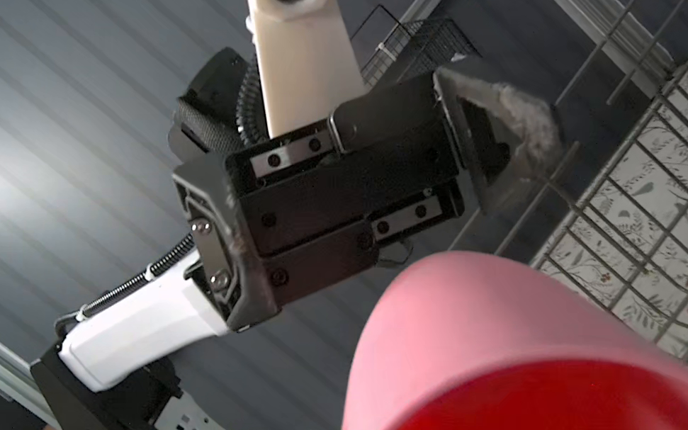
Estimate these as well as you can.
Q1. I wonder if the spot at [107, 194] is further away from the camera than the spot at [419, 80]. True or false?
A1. True

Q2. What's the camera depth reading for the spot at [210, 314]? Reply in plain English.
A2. The z-distance from the camera to the spot at [210, 314] is 34.2 cm.

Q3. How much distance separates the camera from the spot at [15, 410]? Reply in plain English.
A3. By my estimate, the spot at [15, 410] is 83.1 cm from the camera.

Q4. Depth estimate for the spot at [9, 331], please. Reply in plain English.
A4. Seen from the camera, the spot at [9, 331] lies at a depth of 75.5 cm.

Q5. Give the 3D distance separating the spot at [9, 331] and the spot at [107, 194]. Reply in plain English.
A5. From the spot at [9, 331] to the spot at [107, 194] it is 25.8 cm.

